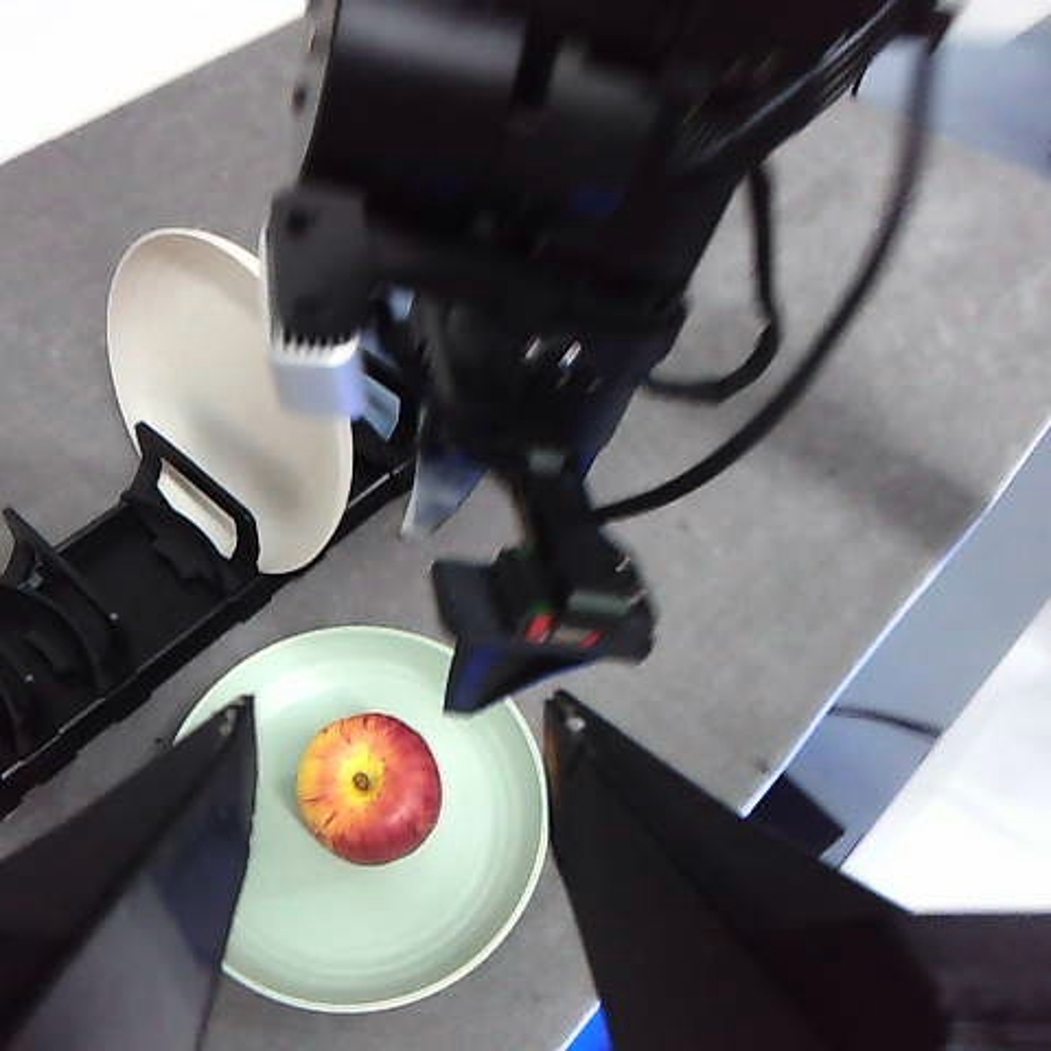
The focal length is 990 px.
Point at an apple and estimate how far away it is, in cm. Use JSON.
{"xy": [368, 776], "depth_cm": 46.4}
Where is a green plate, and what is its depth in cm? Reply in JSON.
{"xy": [329, 936], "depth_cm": 47.8}
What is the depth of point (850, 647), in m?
0.58
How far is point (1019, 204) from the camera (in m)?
0.81
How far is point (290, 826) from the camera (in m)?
0.51
